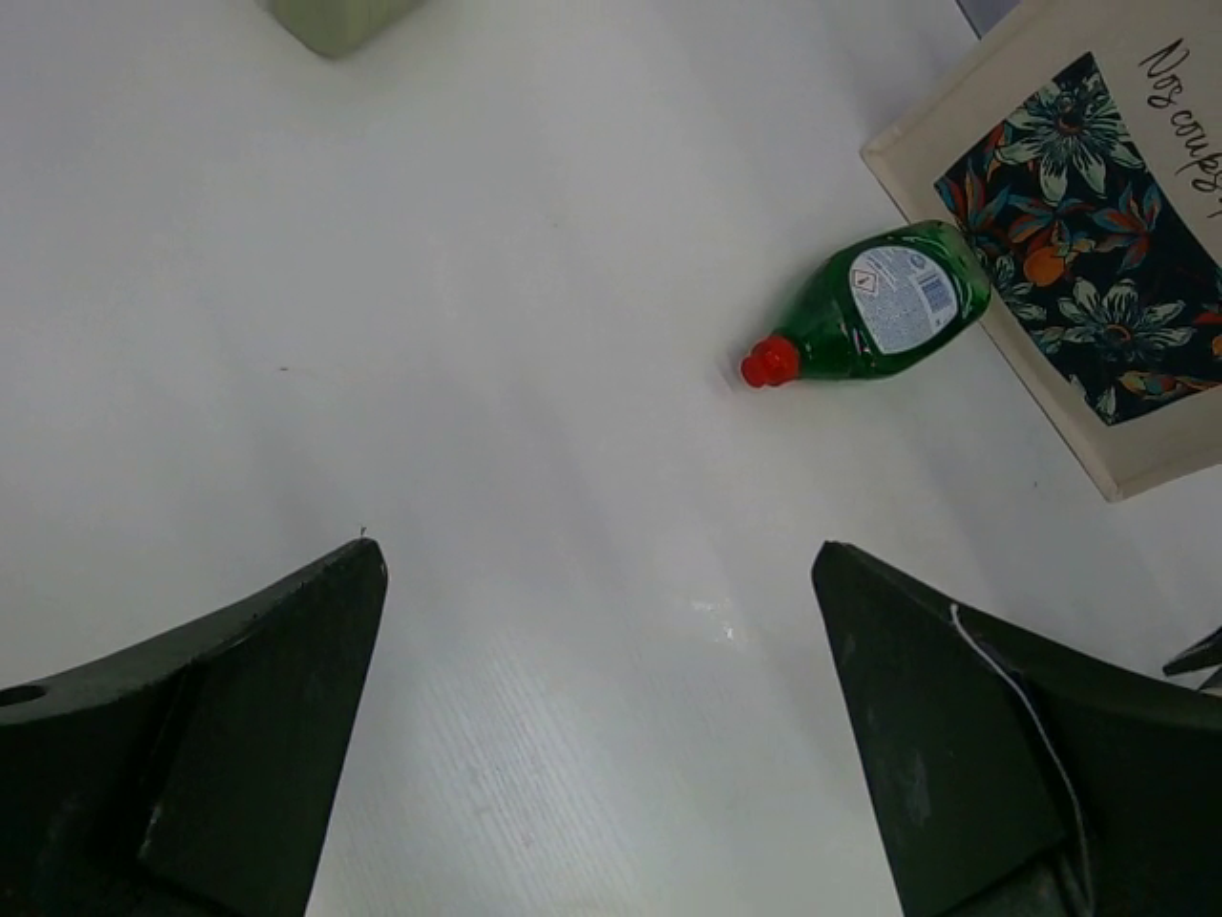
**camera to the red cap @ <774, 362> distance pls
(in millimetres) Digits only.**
447

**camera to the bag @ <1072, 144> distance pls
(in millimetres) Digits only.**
478

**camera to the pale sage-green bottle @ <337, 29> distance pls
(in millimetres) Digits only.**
414

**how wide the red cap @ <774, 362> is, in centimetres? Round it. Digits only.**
3

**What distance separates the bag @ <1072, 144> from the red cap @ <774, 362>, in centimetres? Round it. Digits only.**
25

